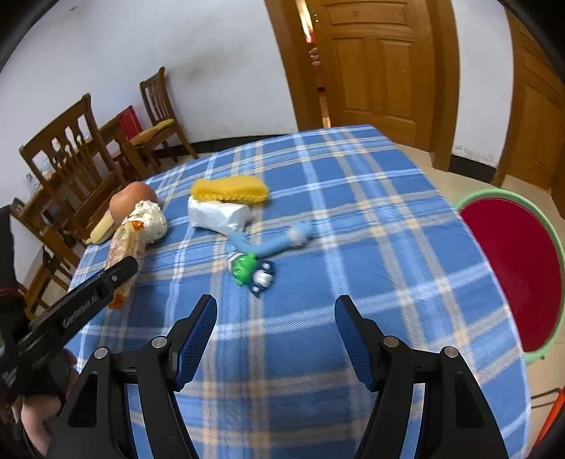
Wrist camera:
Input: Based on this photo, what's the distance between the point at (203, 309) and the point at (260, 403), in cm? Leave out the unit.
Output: 8.2
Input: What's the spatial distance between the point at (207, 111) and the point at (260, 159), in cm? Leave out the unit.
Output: 149.7
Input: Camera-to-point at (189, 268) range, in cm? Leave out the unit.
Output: 20.7
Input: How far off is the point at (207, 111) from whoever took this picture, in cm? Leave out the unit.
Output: 141.0
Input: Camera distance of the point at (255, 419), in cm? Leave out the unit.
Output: 11.0
